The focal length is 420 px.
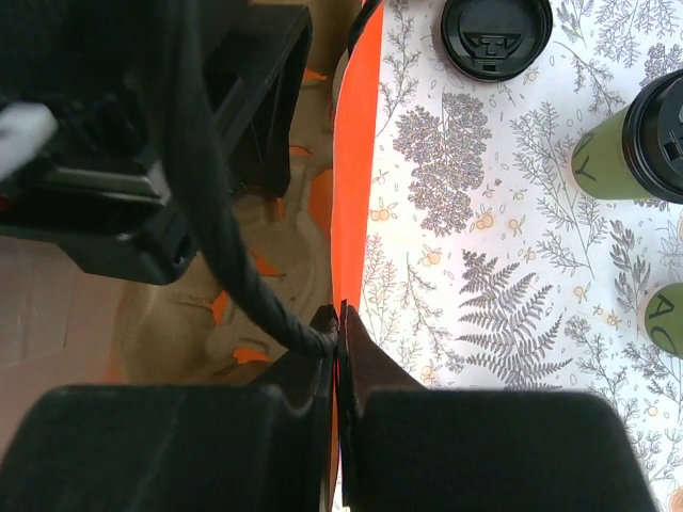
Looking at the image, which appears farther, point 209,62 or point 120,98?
point 209,62

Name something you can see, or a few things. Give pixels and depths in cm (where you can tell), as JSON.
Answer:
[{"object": "takeout coffee", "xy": [628, 149], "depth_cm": 28.1}, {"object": "loose black lid", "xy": [496, 37], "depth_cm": 36.5}, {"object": "orange bag", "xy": [351, 160]}]

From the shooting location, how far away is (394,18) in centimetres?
38.1

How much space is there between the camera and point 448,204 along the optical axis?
386 millimetres

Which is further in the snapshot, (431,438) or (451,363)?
(451,363)

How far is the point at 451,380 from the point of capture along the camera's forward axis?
0.391 meters

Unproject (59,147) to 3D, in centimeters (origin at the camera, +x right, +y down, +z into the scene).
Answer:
(-4.6, -1.9, 6.8)

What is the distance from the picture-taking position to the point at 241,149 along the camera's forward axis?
0.456 ft

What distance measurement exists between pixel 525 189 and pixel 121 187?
1.251 ft

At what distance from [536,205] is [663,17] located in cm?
20.8

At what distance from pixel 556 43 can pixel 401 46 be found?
14.3 centimetres

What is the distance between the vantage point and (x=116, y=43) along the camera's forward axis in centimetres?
6.7

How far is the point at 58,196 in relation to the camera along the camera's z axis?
0.074m

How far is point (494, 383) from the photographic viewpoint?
39.1 cm

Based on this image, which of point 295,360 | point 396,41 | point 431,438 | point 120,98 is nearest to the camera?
point 431,438

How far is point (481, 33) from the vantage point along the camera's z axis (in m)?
0.366

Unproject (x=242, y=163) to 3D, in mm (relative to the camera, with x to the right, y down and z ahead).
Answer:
(-34, -34, 145)

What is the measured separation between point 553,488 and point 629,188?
1.135 feet
